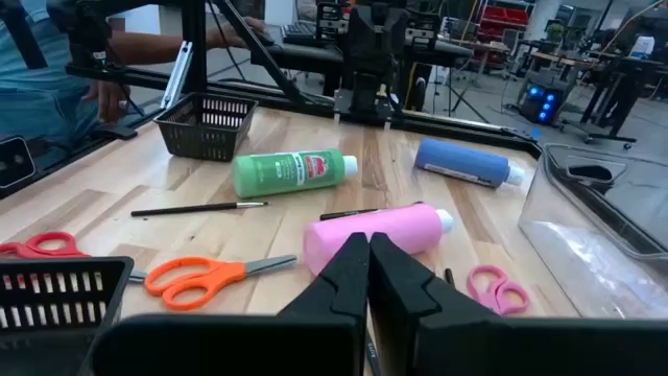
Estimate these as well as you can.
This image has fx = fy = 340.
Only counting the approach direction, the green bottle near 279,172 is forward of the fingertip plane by 28 cm.
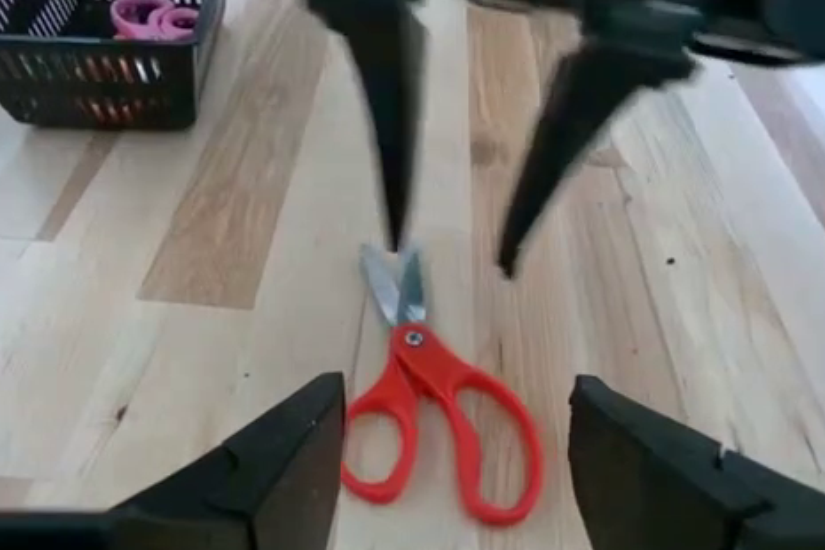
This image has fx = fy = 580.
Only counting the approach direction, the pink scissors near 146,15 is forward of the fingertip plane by 30 cm.
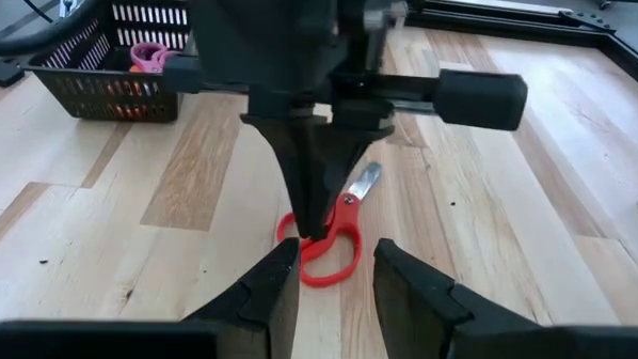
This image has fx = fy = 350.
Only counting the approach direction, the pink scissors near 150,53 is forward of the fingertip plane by 31 cm.
